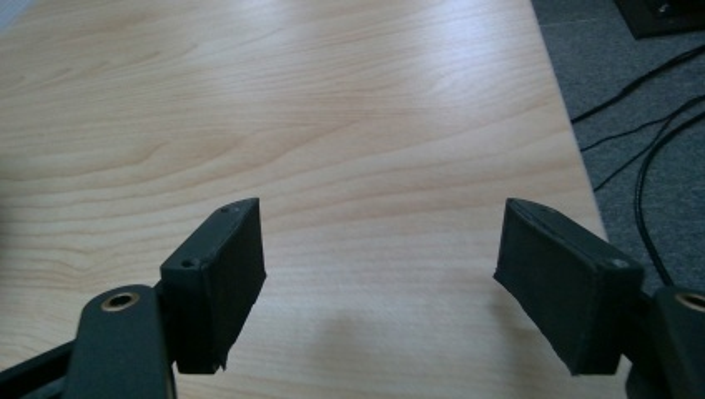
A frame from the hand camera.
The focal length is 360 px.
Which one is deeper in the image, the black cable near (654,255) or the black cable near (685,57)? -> The black cable near (685,57).
